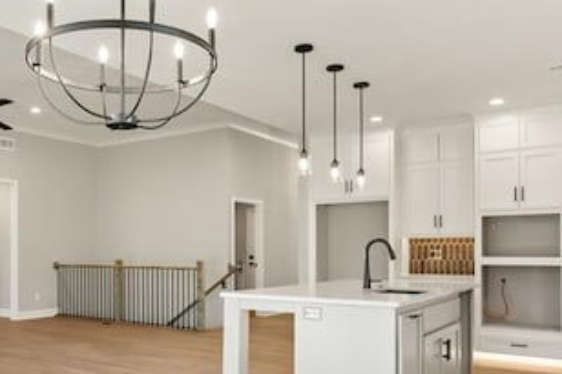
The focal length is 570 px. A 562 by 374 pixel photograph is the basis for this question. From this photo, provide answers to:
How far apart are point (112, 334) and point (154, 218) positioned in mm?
2420

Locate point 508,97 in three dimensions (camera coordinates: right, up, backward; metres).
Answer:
(2.22, 0.86, -6.48)

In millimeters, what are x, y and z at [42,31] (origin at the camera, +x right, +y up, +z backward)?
(-905, 589, -2092)

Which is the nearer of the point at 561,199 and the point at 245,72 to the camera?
the point at 245,72

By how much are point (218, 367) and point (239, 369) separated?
1.85 meters

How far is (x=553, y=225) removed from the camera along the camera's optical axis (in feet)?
23.5

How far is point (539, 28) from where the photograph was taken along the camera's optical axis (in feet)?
15.1

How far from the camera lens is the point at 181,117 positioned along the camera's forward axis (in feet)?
27.7

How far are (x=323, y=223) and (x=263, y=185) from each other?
1180mm

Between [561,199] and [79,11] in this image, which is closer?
[79,11]

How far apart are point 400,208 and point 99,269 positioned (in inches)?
188

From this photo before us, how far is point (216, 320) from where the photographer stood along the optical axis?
8524 millimetres

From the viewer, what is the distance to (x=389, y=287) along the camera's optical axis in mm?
4609

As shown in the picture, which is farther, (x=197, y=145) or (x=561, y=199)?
(x=197, y=145)

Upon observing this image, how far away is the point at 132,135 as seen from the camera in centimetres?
938

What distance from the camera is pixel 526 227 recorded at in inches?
286

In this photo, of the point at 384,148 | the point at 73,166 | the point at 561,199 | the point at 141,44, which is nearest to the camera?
the point at 141,44

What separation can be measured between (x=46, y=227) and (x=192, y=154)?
9.03 feet

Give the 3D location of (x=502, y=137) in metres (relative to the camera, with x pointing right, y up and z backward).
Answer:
(2.37, 0.49, -7.00)

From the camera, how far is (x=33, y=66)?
2378mm

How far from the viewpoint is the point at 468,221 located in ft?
23.8

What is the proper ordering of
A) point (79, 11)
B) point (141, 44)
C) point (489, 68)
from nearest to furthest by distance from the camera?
1. point (79, 11)
2. point (141, 44)
3. point (489, 68)

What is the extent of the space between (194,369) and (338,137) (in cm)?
394
